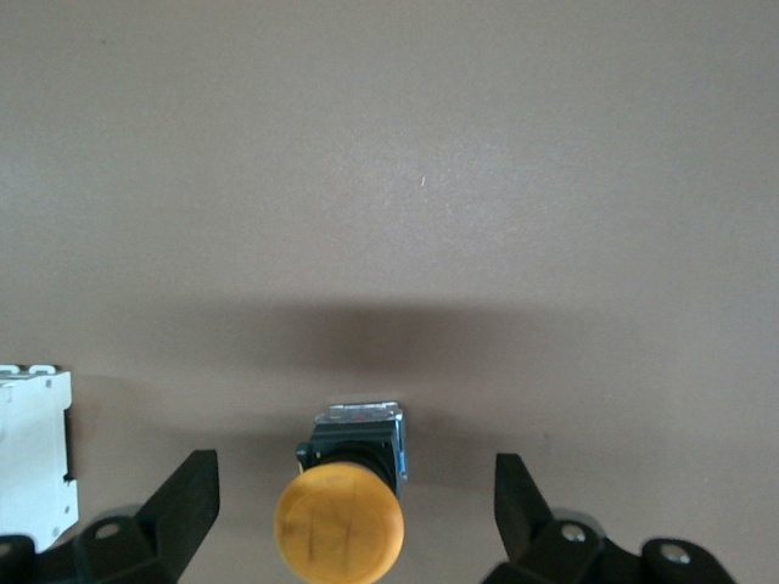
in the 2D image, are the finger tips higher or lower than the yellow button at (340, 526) higher
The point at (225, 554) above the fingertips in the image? no
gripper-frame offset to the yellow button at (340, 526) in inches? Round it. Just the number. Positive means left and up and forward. (0, 0, -1)
